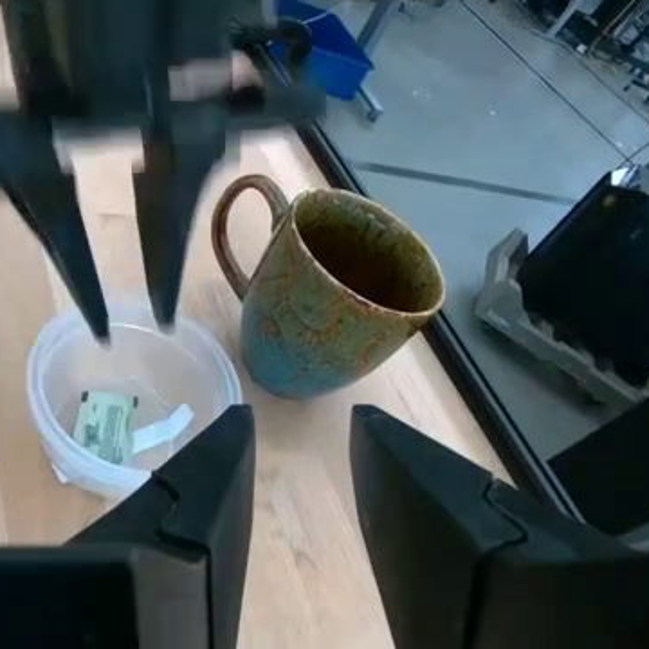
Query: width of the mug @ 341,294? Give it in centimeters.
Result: That'd be about 11.7 cm.
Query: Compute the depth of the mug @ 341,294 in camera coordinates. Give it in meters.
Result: That's 0.290 m.
